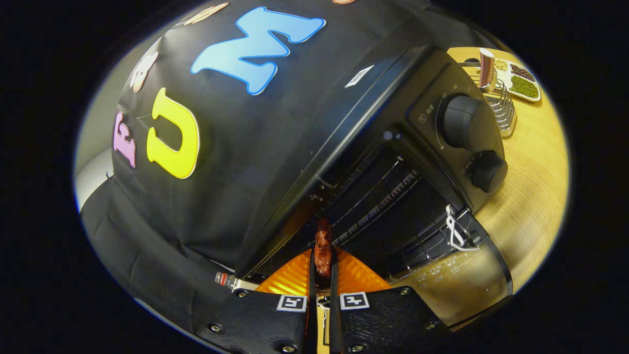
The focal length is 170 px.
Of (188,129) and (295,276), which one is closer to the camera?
(295,276)

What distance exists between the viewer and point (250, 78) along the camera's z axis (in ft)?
1.082

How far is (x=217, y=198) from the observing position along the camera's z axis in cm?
52.8

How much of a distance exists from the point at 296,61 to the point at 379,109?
15.33 inches

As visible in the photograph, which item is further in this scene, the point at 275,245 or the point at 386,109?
the point at 275,245

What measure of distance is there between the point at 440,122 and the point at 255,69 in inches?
17.13

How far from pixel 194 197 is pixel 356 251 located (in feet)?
1.981

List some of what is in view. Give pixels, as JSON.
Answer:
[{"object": "worktop", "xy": [535, 187]}, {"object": "electric oven", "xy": [401, 145]}]

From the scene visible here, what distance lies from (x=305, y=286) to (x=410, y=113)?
119mm

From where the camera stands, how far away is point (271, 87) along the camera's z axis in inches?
13.70

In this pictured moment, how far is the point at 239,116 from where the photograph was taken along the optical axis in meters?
0.383

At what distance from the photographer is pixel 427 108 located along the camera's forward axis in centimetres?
6.0

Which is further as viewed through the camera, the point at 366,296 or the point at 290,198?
the point at 290,198

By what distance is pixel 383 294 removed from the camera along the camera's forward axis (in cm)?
5.7

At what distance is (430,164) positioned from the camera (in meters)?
0.084

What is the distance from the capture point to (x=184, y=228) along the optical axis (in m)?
0.576

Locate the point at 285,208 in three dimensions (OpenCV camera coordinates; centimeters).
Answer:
(-1.7, 2.1, 9.6)

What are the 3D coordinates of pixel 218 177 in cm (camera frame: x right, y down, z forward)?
(-31.9, 0.0, 48.2)
